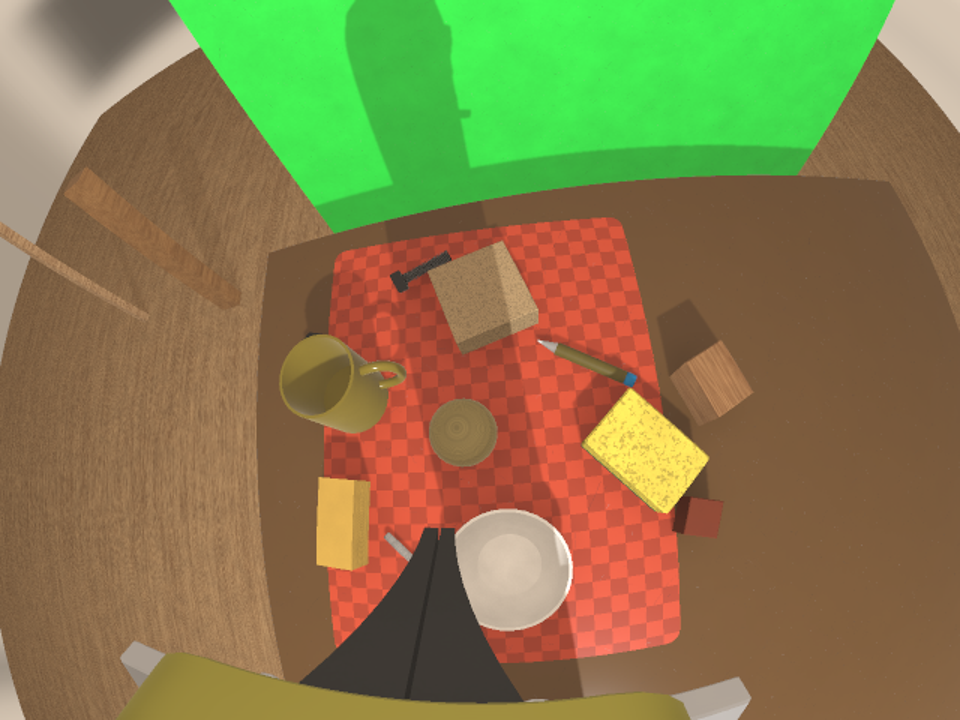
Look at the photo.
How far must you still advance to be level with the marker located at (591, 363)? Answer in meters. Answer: 0.324 m
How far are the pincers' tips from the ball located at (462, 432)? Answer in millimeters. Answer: 265 mm
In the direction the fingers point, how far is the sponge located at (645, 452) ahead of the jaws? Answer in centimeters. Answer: 25.2 cm
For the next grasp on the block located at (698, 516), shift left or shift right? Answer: Right
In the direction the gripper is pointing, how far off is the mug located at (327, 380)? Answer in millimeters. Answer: 359 mm
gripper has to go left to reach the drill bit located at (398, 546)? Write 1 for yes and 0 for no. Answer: 1
